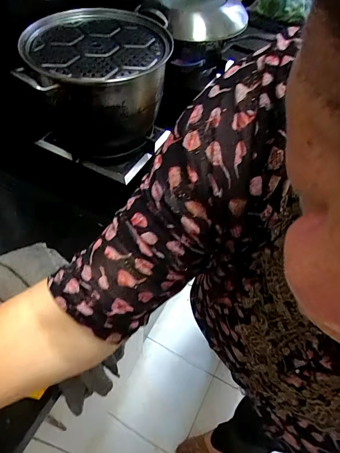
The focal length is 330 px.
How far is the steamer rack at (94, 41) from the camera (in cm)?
66.6
